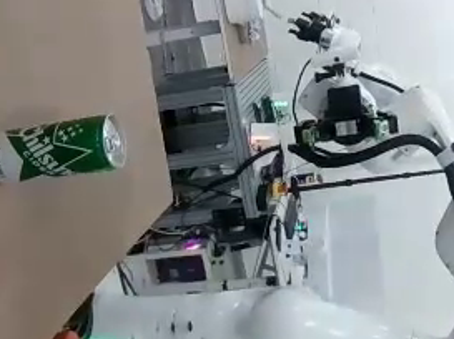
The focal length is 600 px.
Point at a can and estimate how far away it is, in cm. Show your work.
Pixel: (55, 152)
Endpoints: (51, 123), (57, 176)
Size in the image = sqrt((57 - 51)**2 + (176 - 123)**2) = 53 px
Actual size ~ 5.0 cm
Depth = focal length * actual size / size in the image = 600 * 5.0 / 53 = 56.6 cm
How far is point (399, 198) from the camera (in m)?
4.175
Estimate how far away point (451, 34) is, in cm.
372.2
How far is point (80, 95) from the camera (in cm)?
75.7
